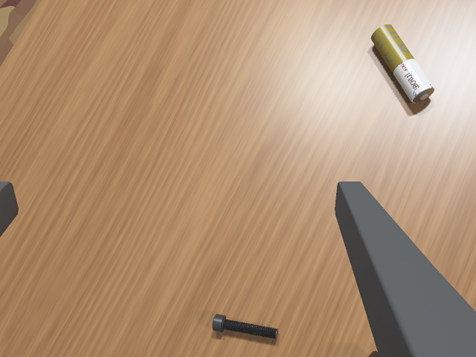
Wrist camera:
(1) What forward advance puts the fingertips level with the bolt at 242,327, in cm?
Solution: Looks like 6.1 centimetres.
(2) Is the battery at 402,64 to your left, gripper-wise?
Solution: no
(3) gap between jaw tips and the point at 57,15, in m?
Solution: It measures 0.289 metres.
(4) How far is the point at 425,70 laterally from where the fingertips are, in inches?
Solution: 5.2 inches to the right.
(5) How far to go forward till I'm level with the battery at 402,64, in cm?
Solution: I'd say 14.3 centimetres.
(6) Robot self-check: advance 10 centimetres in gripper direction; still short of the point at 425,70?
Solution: yes
